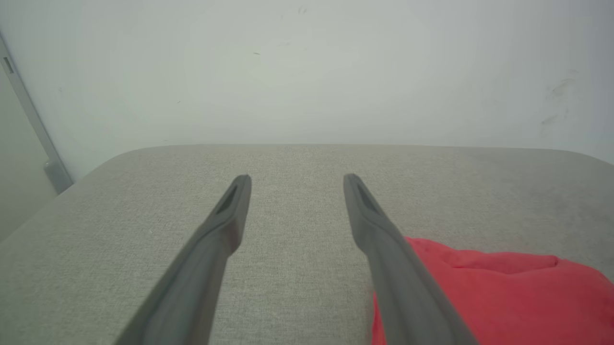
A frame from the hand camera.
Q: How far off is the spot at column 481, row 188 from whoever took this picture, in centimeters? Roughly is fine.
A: 35
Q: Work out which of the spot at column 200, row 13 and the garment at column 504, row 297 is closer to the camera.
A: garment at column 504, row 297
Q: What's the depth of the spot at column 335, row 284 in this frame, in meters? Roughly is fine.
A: 0.22
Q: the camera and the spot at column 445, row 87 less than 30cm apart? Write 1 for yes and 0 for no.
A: 0
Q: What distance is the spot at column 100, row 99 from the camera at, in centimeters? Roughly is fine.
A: 61
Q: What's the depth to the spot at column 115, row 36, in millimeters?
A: 536
